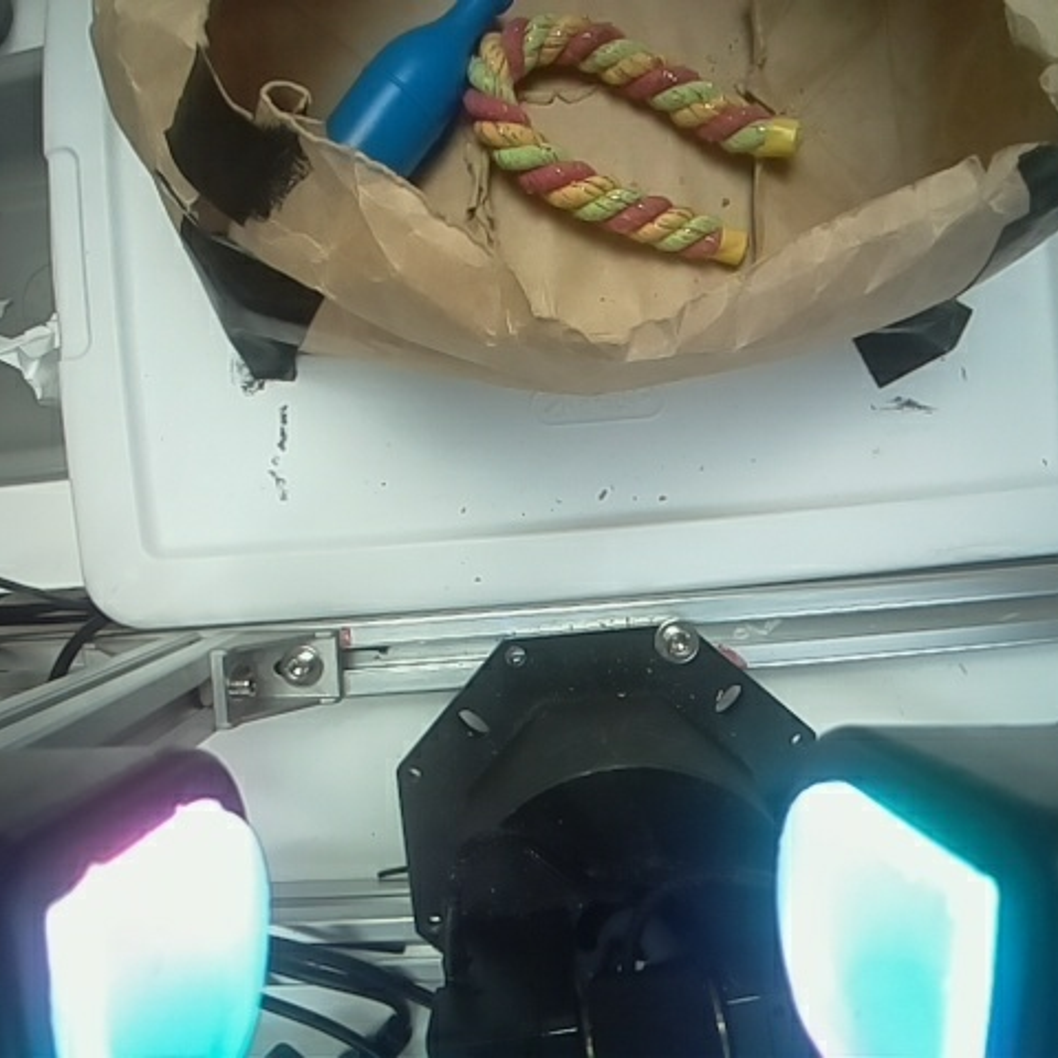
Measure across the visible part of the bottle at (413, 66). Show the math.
Real size ≈ 3.3 cm
Edges: (383, 49), (463, 94)
Apparent size = √((463 - 383)² + (94 - 49)²) = 92 px
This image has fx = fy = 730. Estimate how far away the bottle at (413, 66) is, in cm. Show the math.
Depth = focal length × real size / apparent size = 730 × 3.3 / 92 = 26.2 cm
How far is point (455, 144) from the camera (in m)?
0.275
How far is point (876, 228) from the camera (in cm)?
15.1
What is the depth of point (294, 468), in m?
0.282
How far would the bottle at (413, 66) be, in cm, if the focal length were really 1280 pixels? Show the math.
Depth = focal length × real size / apparent size = 1280 × 3.3 / 92 = 45.9 cm
